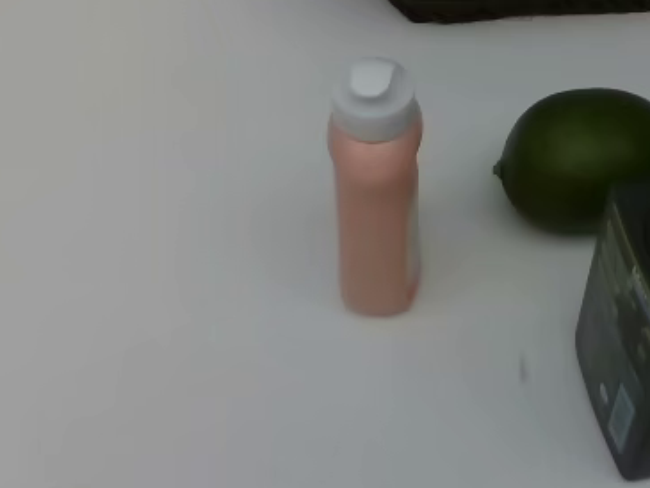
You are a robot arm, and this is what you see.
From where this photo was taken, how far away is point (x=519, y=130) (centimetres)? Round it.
It's 44 cm away.
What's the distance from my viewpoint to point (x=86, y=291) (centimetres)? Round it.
Roughly 45 cm.
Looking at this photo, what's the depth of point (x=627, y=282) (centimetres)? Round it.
Depth: 33 cm.
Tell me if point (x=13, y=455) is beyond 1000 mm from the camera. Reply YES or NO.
NO
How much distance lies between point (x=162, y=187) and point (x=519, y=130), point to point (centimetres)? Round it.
roughly 16 cm
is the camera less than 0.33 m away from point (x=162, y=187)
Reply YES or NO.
NO
